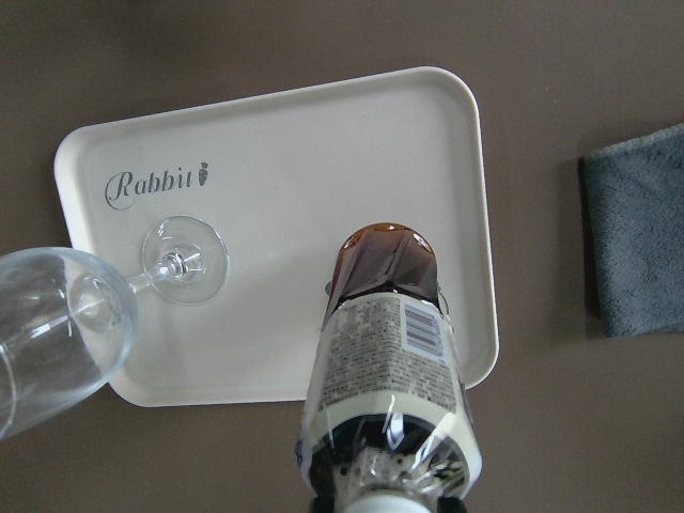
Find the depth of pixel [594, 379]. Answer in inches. 13.7 in
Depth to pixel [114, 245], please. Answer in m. 0.388 m
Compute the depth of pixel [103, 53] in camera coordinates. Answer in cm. 35.7 cm
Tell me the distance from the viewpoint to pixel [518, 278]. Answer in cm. 34.3 cm
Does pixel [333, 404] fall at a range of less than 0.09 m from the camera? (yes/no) no
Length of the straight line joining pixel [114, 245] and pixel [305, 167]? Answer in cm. 16.6 cm
